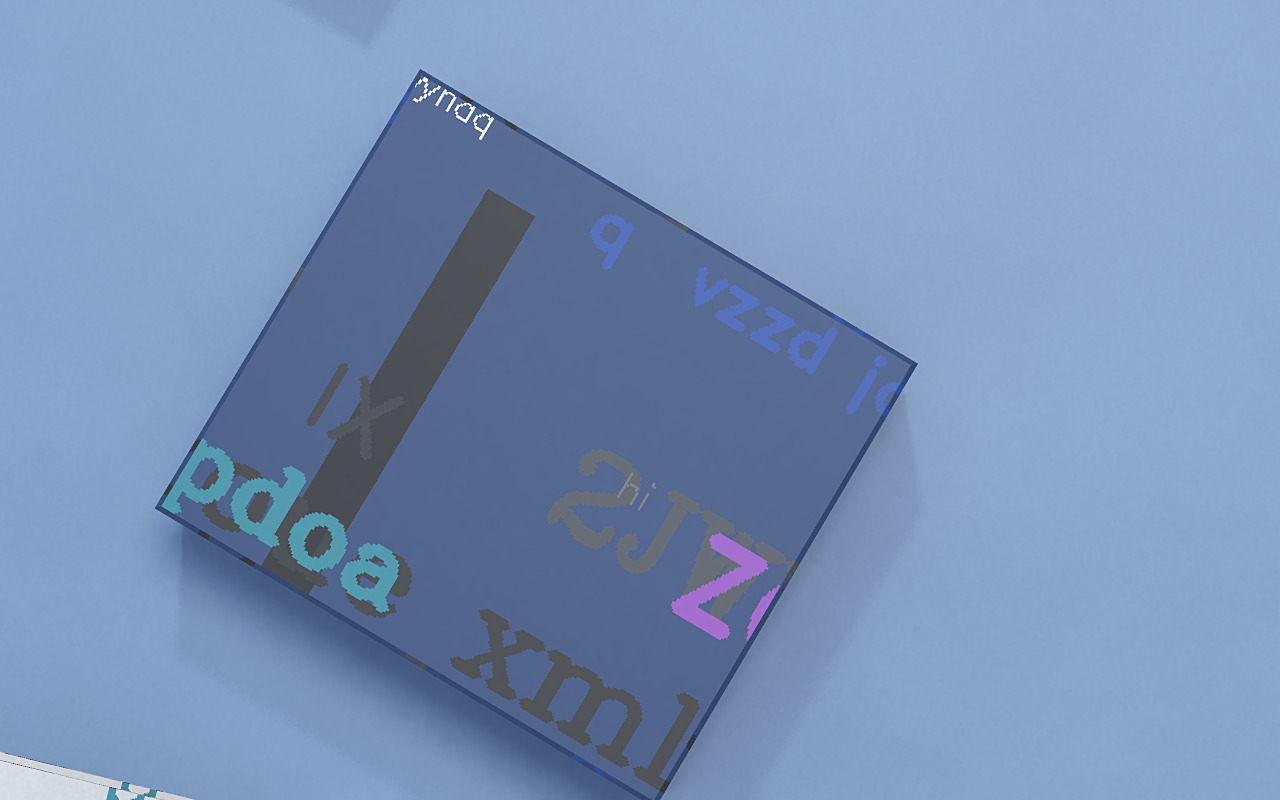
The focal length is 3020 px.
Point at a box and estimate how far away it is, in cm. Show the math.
Location: (537, 437)
Endpoints: (288, 287), (786, 585)
Size in the image = √((786 − 288)² + (585 − 287)²) = 580 px
Physical size ≈ 8.2 cm
Depth = focal length × physical size / size in the image = 3020 × 8.2 / 580 = 42.7 cm
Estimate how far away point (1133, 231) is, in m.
0.458
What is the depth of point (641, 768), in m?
0.425
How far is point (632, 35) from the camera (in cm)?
45.9
